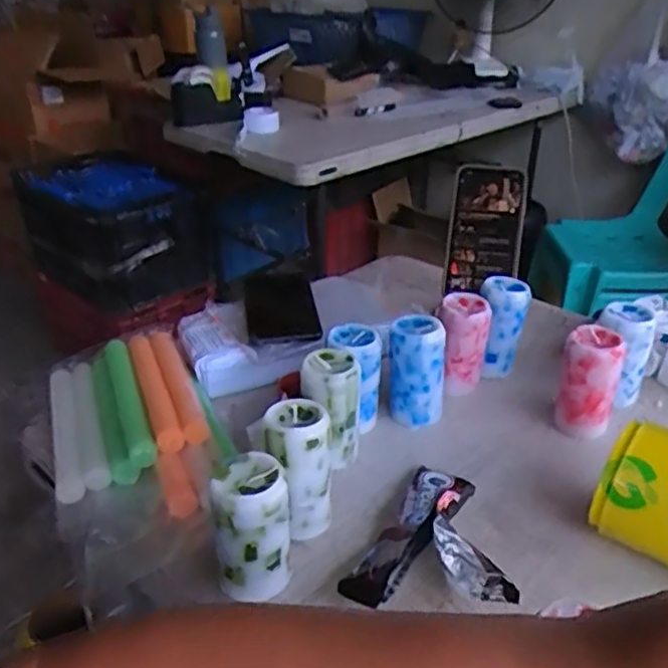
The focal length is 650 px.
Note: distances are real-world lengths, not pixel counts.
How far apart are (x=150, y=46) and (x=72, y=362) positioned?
2.14 m

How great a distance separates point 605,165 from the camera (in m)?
2.16

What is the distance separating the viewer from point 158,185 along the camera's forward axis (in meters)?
2.17

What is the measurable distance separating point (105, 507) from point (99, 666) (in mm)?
273

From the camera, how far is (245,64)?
1.84 meters

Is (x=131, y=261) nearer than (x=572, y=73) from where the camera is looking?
Yes

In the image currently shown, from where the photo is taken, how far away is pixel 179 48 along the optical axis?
2576 millimetres

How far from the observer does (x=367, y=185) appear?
2441mm

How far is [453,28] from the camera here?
2260 millimetres

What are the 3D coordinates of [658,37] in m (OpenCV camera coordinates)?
(0.946, -0.864, 1.900)

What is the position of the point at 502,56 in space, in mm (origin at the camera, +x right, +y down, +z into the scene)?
(575, -944, 2219)

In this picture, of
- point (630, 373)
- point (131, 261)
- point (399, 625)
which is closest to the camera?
point (399, 625)

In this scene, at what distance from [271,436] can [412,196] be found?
227.7 cm

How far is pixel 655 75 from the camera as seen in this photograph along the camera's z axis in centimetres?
188.7

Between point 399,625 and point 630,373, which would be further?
point 630,373

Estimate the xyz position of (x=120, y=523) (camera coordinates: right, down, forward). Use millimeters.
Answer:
(-167, 149, 508)

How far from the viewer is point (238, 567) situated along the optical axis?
1.414 ft

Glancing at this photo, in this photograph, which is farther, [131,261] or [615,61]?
[615,61]

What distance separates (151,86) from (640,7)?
145.7 centimetres

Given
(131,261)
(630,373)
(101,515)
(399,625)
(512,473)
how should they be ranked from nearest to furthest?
1. (399,625)
2. (101,515)
3. (512,473)
4. (630,373)
5. (131,261)

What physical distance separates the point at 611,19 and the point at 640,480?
2.00 metres

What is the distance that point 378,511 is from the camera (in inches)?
20.82

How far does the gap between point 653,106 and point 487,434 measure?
171.2 cm
